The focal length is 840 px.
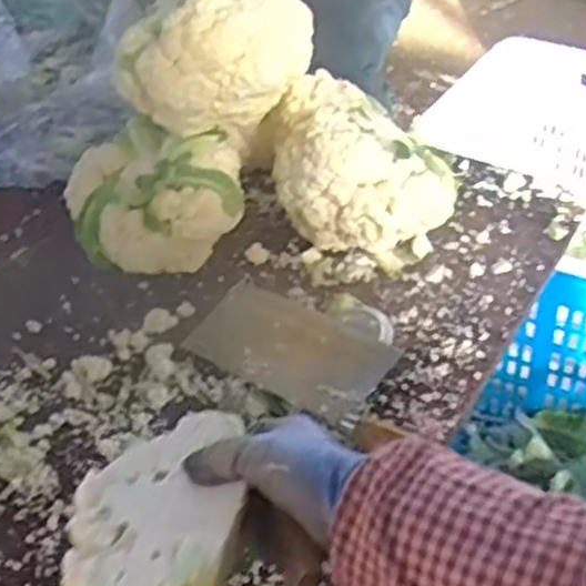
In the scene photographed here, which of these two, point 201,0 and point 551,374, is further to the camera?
point 551,374

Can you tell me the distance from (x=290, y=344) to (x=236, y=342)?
49 millimetres

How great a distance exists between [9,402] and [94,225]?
6.97 inches

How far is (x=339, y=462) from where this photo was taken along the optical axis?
476 millimetres

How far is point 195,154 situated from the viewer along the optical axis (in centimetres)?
80.5

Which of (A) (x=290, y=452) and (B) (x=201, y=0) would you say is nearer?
(A) (x=290, y=452)

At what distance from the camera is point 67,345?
79.8 centimetres

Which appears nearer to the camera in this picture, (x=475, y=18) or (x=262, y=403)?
(x=262, y=403)

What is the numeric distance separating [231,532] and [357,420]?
0.230 m

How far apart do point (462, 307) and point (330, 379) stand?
0.544 feet

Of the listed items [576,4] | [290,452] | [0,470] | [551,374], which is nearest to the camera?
[290,452]

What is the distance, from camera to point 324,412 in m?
0.705

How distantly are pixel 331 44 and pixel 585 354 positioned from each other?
542 mm

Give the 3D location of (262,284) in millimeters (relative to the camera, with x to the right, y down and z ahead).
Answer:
(-30, -8, 837)

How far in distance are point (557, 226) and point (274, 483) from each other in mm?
521

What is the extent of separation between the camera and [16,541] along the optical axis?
2.123 feet

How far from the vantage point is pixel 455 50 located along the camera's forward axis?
1.742m

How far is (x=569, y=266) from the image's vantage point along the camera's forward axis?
1.427 m

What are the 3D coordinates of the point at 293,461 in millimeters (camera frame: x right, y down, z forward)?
(0, 95, 480)

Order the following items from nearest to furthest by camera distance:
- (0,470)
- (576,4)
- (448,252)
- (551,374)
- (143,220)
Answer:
(0,470), (143,220), (448,252), (551,374), (576,4)

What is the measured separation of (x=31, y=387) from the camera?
0.763 meters

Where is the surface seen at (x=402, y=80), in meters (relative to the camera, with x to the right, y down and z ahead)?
(0.219, -0.426, 1.673)

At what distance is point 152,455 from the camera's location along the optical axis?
0.543m
